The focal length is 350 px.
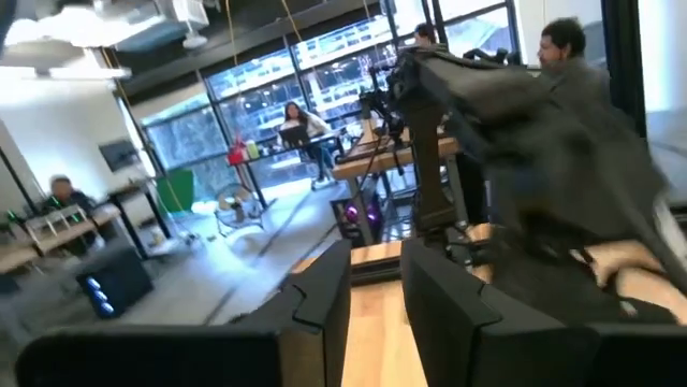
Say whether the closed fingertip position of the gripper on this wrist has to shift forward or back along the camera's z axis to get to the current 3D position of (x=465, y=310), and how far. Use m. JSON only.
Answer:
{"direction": "back", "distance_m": 0.046}

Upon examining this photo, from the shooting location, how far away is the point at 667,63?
3181 mm

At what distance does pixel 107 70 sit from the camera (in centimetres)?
456.2

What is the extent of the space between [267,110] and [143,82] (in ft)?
5.953

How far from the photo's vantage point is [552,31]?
1955 mm

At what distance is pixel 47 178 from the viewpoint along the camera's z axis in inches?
147.07

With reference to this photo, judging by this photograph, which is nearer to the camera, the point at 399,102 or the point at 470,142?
the point at 470,142

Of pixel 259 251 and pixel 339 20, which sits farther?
pixel 339 20

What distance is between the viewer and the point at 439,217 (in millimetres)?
666

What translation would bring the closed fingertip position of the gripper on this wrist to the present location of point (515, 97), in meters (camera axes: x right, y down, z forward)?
(0.129, -0.101, 0.173)

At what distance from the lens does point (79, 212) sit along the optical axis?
335.5cm

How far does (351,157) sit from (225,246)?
239.8cm

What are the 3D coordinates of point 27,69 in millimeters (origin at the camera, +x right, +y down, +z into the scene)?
(-3468, -1389, 3753)

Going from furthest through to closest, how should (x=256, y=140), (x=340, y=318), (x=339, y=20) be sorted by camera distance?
(x=256, y=140)
(x=339, y=20)
(x=340, y=318)

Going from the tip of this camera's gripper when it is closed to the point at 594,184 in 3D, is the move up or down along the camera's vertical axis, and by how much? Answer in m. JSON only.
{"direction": "up", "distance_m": 0.027}

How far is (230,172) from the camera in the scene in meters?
4.954

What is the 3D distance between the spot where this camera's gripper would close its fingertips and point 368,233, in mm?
2151

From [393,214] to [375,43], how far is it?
2.538 metres

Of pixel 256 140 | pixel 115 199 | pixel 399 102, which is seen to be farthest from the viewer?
pixel 256 140

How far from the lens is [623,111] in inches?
22.49

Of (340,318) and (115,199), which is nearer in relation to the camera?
(340,318)

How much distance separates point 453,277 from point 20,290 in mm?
3925

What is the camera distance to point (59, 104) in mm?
4052

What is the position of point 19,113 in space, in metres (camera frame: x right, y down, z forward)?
(-3.469, -0.888, 3.665)

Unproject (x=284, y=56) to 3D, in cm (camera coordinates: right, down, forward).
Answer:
(-79.4, -183.8, 453.9)

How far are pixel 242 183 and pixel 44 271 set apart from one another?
2234 millimetres

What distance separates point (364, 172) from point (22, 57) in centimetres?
424.2
